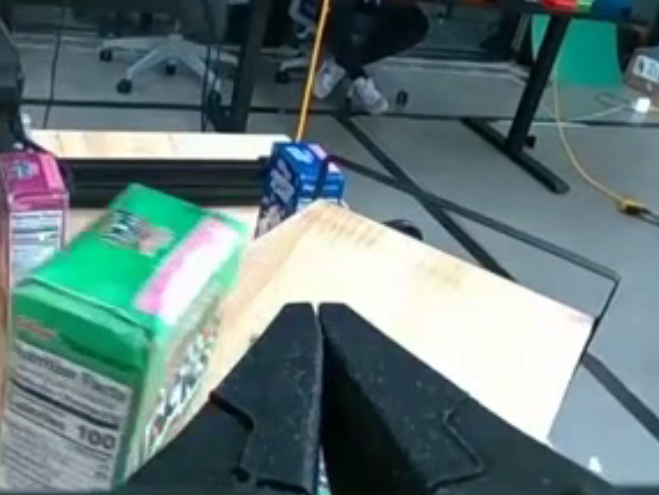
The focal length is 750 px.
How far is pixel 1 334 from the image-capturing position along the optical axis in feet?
1.82

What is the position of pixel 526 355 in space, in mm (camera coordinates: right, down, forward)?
(107, 59, 432)

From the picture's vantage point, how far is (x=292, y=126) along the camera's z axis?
11.182ft

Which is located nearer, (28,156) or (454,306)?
(454,306)

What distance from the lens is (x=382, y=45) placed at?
131.71 inches

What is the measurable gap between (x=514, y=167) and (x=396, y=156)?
24.13 inches

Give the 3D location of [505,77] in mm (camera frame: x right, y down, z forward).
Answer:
(1094, -1074, 4786)

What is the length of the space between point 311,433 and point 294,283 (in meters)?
0.37

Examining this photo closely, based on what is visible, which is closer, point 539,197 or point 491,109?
point 539,197

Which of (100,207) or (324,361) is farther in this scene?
(100,207)

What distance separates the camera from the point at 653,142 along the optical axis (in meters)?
4.49

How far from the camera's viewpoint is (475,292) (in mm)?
476

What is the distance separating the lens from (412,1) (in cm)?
270.4

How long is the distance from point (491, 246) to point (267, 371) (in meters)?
2.92

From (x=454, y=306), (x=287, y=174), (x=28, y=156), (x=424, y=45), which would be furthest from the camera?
(x=424, y=45)

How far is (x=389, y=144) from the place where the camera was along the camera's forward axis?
3617mm

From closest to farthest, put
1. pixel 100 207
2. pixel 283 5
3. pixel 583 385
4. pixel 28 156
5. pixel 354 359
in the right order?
pixel 354 359 → pixel 28 156 → pixel 100 207 → pixel 583 385 → pixel 283 5

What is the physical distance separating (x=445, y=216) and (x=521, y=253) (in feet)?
1.08

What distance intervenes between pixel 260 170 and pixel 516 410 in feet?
1.79

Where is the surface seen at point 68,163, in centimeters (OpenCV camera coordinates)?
(-28.4, -9.2, 78.7)

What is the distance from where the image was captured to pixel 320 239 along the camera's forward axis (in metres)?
0.49

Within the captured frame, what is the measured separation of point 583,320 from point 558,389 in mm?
83

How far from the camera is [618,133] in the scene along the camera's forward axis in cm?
449.3
